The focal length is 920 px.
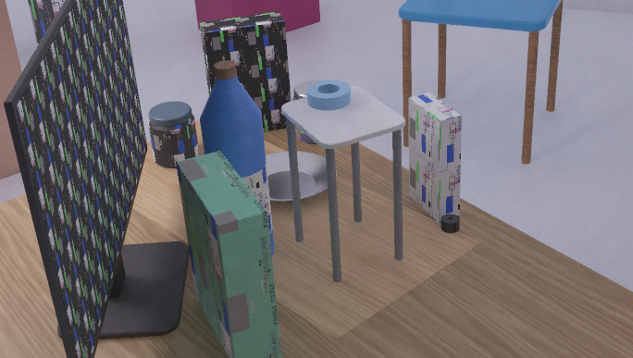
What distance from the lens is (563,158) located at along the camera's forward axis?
2857mm

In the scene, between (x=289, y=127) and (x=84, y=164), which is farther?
(x=289, y=127)

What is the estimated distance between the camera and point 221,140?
50.25 inches

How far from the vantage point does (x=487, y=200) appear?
105.28 inches

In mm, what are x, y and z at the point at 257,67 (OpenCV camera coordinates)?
(-108, -207, 1699)

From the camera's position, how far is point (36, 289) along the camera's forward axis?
1.37 m

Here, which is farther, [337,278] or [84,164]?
[337,278]

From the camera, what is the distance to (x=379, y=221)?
147.2 cm

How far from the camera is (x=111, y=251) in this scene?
1241mm

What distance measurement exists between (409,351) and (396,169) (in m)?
0.26

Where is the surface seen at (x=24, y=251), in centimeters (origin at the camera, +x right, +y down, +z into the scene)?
(-46.4, 11.5, 145.7)

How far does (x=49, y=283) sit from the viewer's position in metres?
0.97

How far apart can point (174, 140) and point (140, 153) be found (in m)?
0.14

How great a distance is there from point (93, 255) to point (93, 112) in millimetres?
189

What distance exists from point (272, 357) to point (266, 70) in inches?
26.36

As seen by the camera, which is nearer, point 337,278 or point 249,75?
point 337,278

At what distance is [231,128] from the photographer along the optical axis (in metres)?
1.27
